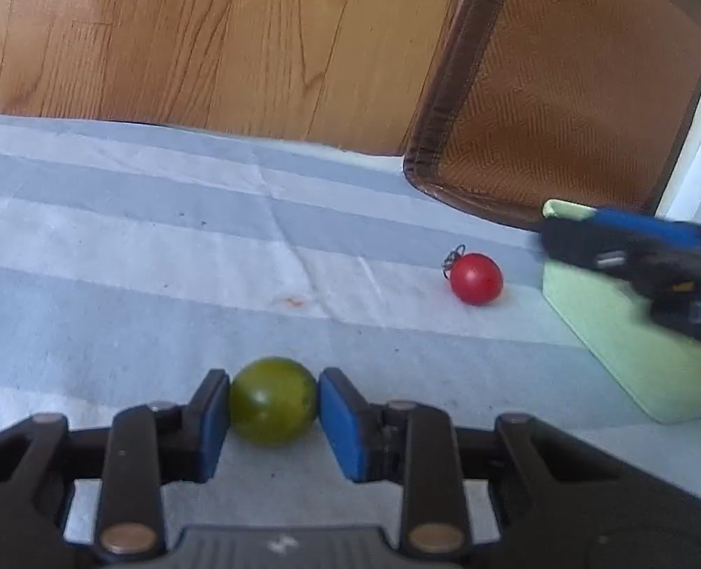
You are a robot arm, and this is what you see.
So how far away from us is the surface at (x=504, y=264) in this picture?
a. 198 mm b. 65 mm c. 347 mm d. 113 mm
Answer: c.
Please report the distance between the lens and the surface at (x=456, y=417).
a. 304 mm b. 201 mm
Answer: b.
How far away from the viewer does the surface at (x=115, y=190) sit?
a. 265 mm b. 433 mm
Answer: a.
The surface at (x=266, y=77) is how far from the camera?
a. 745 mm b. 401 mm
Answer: b.
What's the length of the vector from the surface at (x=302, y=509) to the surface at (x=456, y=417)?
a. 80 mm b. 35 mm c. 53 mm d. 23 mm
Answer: a.
